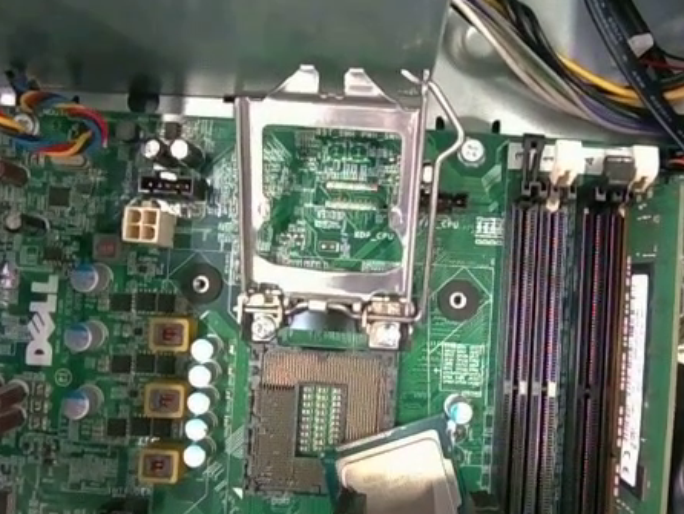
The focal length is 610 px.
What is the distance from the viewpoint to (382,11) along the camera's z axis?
0.13 metres

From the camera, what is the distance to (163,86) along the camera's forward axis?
18.7cm

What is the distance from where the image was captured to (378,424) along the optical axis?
17.4 cm

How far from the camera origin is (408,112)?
0.15 metres

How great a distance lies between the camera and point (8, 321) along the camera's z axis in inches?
7.30

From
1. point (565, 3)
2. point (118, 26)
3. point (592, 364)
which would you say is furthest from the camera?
point (565, 3)

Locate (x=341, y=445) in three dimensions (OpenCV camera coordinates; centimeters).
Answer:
(0.0, 5.4, 17.3)

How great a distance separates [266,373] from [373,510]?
0.160 ft

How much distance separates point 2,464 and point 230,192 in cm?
10.5

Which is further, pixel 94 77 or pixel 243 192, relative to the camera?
pixel 94 77

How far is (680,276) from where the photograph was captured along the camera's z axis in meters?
0.14

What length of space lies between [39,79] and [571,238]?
6.52 inches

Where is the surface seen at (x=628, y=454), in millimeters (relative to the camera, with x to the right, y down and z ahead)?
(74, 51, 150)

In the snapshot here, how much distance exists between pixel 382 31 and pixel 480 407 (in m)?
0.11

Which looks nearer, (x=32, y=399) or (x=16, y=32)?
(x=16, y=32)

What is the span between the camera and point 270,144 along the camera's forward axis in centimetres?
18.4

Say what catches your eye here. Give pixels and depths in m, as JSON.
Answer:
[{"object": "cpu", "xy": [399, 493], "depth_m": 0.165}, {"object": "open socket", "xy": [318, 418], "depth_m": 0.175}, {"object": "green motherboard", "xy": [92, 359], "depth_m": 0.183}]

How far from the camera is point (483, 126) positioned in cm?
18.9
